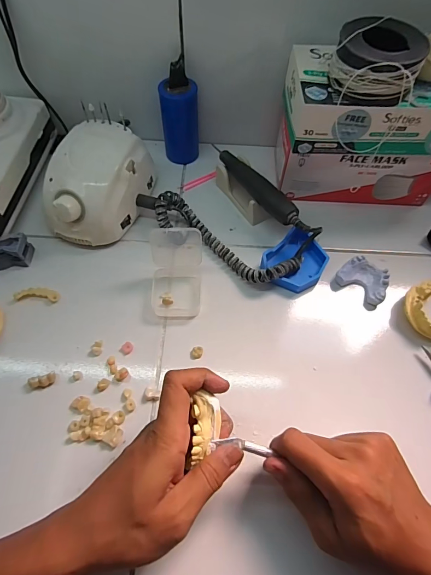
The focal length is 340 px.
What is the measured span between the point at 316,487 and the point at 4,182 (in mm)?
448

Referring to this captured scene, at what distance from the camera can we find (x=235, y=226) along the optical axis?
1.492ft

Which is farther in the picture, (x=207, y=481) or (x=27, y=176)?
(x=27, y=176)

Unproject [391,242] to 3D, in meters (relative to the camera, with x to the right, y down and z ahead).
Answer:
(0.264, -0.067, 0.514)

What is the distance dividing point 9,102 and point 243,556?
0.570 metres

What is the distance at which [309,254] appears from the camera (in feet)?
1.419

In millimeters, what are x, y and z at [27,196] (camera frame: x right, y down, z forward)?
(-249, -120, 454)

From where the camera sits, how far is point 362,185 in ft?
1.446

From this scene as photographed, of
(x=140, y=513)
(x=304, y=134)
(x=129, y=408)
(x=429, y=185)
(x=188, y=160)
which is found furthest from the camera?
(x=188, y=160)

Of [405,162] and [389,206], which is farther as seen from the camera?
[389,206]

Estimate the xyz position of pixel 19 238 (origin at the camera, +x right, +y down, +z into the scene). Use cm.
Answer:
(-23.1, -5.8, 40.4)

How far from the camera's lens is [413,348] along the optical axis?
376 mm

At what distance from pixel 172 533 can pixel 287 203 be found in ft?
1.117

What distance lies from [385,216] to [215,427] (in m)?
0.395

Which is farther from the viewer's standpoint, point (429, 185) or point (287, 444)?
point (429, 185)

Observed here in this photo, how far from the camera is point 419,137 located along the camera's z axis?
1.226ft

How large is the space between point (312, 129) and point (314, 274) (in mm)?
160

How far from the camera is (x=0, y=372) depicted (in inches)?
14.18

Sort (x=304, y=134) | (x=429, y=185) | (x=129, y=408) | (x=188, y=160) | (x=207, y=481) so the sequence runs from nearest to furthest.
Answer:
(x=207, y=481), (x=129, y=408), (x=304, y=134), (x=429, y=185), (x=188, y=160)

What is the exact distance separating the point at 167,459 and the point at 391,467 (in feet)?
0.553

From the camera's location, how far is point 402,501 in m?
0.250

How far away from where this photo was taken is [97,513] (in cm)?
23.4

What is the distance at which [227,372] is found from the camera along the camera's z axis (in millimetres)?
360
